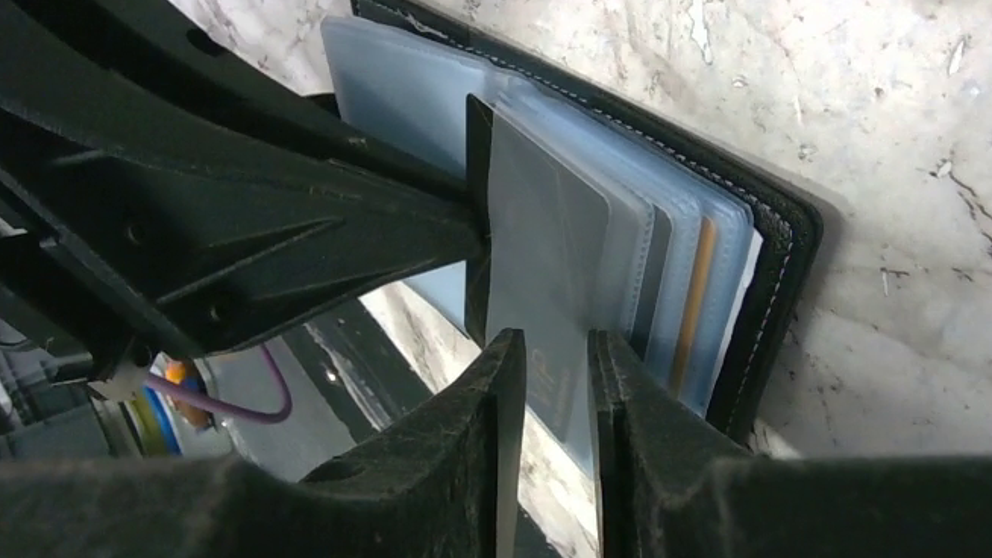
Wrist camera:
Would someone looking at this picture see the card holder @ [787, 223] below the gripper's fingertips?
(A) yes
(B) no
B
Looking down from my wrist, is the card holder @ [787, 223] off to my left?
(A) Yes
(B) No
B
